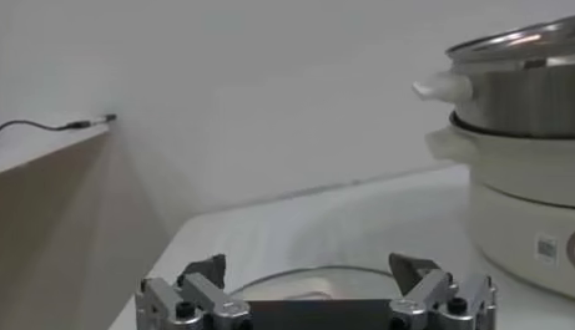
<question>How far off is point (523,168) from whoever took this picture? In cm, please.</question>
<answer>Depth: 33.5 cm.</answer>
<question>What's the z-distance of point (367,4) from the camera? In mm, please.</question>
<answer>That's 661 mm.</answer>
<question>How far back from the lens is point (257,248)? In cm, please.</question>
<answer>About 58.0 cm.</answer>
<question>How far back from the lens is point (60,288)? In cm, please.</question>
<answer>That's 83.4 cm.</answer>
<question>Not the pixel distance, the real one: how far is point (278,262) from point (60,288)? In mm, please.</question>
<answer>About 565 mm apart.</answer>
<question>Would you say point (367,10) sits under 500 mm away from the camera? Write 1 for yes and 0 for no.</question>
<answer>0</answer>
